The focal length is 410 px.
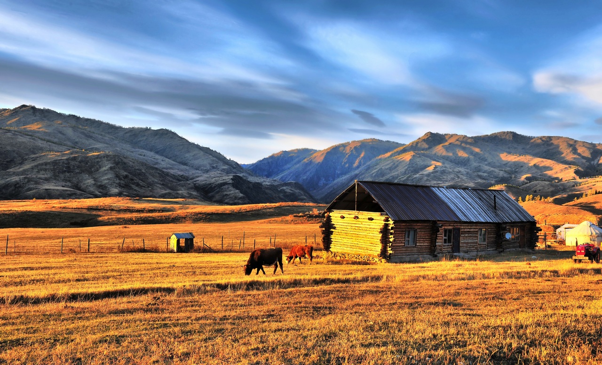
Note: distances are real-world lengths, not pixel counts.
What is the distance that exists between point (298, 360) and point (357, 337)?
6.96 ft

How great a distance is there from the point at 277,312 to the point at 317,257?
2169 cm

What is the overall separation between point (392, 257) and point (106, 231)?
37143 mm

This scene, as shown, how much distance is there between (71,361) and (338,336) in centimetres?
592

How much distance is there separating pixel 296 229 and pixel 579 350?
51.1 metres

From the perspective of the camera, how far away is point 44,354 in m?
8.63

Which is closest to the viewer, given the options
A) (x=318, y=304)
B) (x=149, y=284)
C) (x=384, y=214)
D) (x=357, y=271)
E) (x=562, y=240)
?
(x=318, y=304)

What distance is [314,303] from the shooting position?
14469 mm

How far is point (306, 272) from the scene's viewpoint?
904 inches

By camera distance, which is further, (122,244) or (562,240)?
(562,240)

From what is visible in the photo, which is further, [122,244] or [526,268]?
[122,244]

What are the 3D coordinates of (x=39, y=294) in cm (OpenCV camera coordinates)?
(-965, 412, 1502)

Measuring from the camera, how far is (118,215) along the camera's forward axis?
2758 inches

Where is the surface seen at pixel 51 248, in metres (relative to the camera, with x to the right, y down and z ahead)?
(-21.52, 5.73, 35.12)

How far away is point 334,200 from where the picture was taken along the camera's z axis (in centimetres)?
3619

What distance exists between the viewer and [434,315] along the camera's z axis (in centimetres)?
1257

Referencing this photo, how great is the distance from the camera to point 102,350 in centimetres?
894

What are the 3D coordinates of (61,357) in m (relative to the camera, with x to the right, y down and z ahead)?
(-5.03, 3.66, 8.52)

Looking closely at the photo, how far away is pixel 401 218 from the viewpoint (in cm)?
3023

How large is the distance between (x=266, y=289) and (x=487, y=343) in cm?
980

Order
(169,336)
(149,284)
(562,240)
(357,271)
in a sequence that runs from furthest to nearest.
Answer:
(562,240) > (357,271) > (149,284) > (169,336)

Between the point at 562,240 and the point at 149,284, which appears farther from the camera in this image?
the point at 562,240

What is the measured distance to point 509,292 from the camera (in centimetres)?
1697
